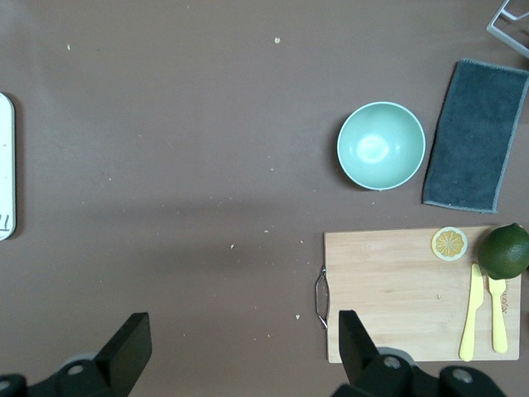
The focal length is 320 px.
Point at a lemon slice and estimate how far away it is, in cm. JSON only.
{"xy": [449, 241], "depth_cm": 53.1}
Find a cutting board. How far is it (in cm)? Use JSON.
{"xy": [408, 294], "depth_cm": 54.5}
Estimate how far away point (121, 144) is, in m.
0.557
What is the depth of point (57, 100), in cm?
55.4
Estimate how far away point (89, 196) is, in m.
0.569
